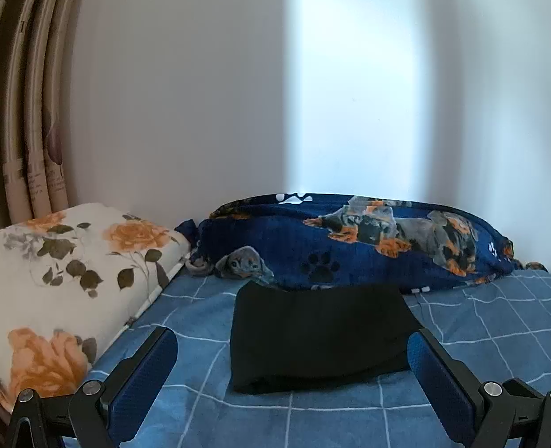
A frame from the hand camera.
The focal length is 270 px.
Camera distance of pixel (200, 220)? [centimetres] about 75.1cm
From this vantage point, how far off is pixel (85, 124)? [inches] about 27.0in
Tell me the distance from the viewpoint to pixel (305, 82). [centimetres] about 60.8cm
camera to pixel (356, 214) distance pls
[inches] about 24.2in
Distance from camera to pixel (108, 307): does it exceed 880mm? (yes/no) no
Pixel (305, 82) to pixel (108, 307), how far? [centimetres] about 65.4cm
